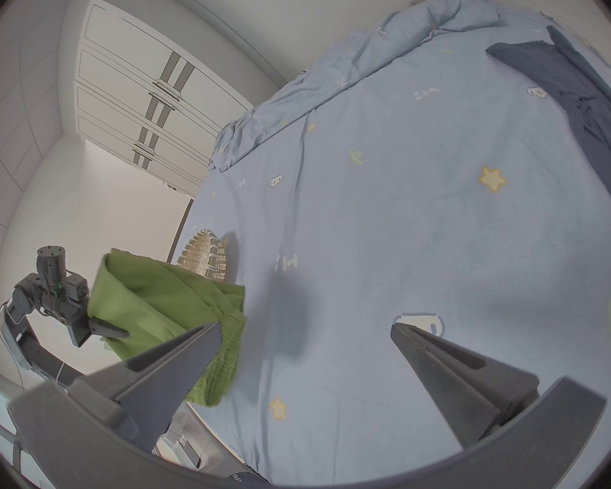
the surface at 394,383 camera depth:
0.163 m.
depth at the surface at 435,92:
0.246 m.
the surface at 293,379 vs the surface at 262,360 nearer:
The surface at 293,379.
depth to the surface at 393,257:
0.219 m.
